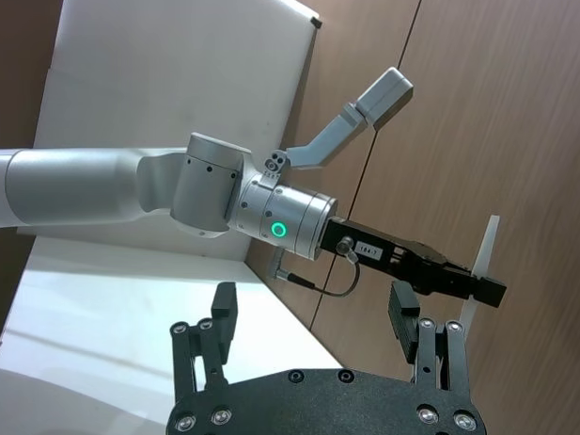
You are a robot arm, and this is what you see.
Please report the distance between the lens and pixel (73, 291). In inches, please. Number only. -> 25.6
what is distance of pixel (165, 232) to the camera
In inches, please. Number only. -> 38.8
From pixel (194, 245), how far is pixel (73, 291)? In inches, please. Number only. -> 15.9
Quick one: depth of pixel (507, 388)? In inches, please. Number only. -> 17.0
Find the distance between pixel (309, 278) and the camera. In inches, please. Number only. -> 31.8
